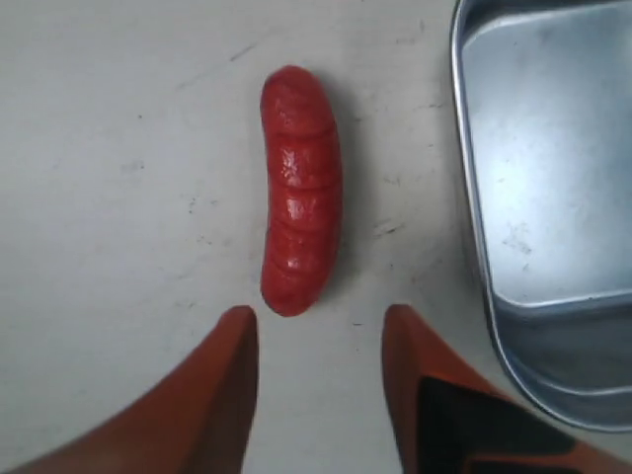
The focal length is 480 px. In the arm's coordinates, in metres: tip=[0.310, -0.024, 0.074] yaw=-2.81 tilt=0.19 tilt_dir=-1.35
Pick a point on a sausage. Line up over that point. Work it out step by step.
Sausage: pixel (297, 116)
Where the gripper would land: (315, 275)
Error right in the picture ≈ -0.006 m
Error up in the picture ≈ 0.057 m
Picture right, in the arm's axes = (cos(yaw), sin(yaw)) = (cos(-2.81), sin(-2.81)) = (-0.946, -0.326)
Picture up, in the arm's axes = (-sin(yaw), cos(yaw)) = (0.326, -0.946)
Move = error right * picture right + error up * picture up = -0.006 * (-0.946, -0.326) + 0.057 * (0.326, -0.946) = (0.024, -0.052) m
Goal = tip + move = (0.310, -0.024) + (0.024, -0.052) = (0.334, -0.076) m
Length of the move = sqrt(0.024^2 + (-0.052)^2) = 0.057 m
Already lined up (within 0.02 m)? 0.057 >= 0.02, so no
